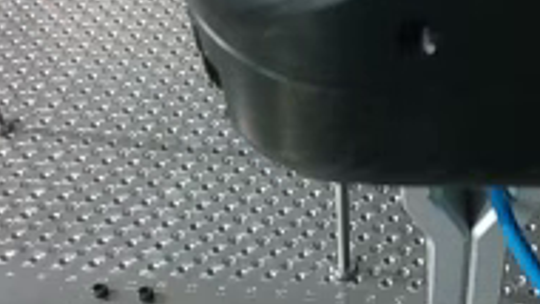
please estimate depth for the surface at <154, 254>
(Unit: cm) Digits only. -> 61.1
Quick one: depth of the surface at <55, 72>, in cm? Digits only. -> 76.8
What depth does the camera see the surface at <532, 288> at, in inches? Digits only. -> 22.0
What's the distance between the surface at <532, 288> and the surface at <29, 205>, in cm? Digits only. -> 36.3
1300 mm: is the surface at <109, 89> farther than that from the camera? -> No
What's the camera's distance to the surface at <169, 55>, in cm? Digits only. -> 77.7
